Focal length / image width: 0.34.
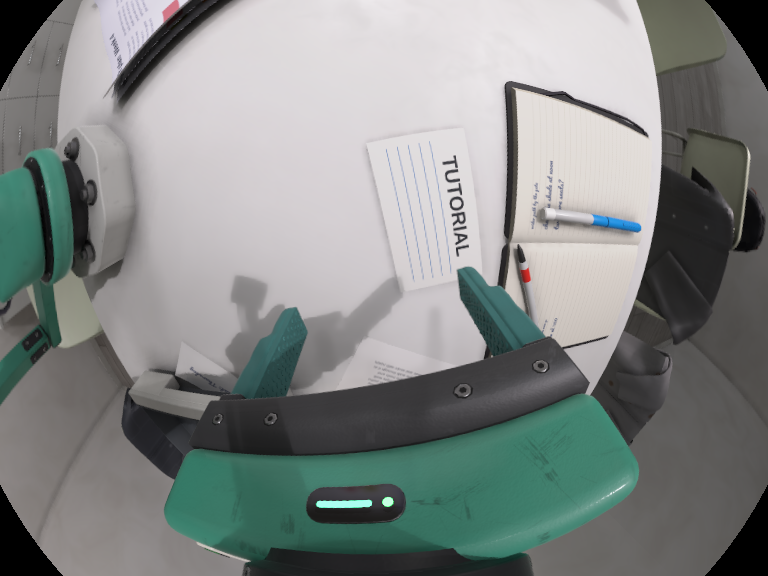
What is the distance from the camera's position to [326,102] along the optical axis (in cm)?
15.7

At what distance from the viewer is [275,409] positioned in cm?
6.3

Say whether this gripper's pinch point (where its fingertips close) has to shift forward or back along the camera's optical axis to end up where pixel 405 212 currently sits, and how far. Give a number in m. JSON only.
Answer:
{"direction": "forward", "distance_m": 0.044}

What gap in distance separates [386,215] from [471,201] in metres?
0.070

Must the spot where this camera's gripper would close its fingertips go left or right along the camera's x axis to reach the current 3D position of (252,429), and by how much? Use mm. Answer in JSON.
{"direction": "left", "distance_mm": 32}

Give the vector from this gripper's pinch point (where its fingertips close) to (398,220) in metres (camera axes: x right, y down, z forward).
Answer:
(0.015, -0.061, 0.046)

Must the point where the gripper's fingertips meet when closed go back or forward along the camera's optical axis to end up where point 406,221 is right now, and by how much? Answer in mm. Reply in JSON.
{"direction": "forward", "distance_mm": 47}

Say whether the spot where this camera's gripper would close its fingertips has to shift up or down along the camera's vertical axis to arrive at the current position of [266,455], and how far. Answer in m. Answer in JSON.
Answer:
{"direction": "down", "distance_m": 0.033}

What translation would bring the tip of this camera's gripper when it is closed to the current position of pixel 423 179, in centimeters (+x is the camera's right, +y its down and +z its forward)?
(3.4, -9.1, 3.3)

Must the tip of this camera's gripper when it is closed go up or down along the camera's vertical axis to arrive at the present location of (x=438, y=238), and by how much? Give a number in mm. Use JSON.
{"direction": "up", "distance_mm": 49}

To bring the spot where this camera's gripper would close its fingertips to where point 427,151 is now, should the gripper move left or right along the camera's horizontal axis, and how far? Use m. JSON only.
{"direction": "right", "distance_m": 0.036}

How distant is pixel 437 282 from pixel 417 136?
0.123m

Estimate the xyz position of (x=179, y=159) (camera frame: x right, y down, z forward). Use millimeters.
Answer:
(-183, -115, 162)

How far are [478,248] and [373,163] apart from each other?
4.40 inches

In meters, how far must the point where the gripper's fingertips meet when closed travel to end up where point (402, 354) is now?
0.126

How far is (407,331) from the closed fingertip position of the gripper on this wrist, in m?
0.105

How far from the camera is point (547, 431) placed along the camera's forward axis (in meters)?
0.038

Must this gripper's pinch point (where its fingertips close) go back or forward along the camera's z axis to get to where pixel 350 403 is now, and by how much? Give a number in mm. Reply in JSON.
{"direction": "back", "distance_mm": 92}

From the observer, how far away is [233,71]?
0.440ft

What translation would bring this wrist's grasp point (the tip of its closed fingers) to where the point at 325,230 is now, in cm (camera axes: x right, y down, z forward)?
(-4.3, -5.5, 5.0)
